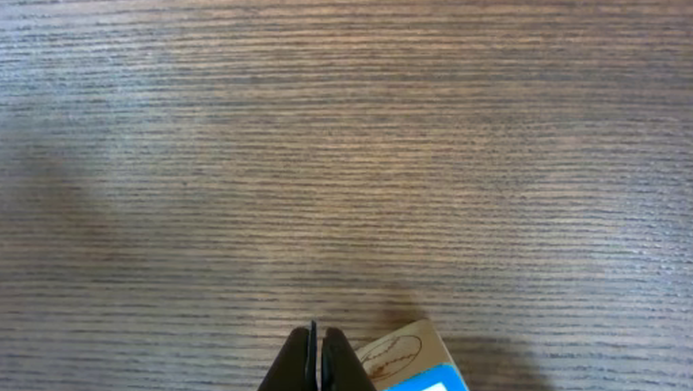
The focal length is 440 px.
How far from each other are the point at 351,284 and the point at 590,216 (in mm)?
72

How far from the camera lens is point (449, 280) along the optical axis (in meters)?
0.13

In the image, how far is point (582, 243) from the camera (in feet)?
0.43

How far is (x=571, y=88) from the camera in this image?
0.13 metres

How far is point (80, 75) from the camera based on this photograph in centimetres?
13.1

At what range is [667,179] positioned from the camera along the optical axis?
0.429 feet

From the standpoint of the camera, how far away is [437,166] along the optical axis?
0.13 meters

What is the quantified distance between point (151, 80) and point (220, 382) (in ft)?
0.32

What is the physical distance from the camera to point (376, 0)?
0.421 ft

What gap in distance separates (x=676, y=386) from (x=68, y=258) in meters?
0.19

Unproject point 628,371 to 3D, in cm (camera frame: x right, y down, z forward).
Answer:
(8.3, 5.2, 13.5)

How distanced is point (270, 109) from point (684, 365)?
14.3 centimetres

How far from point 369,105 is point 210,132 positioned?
0.160 feet

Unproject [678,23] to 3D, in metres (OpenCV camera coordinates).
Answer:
(0.093, -0.048, 0.128)

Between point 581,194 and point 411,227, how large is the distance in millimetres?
50

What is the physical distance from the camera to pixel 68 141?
5.23 inches

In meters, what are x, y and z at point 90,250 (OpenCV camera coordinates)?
(-0.082, 0.018, 0.135)

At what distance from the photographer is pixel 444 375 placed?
0.10m
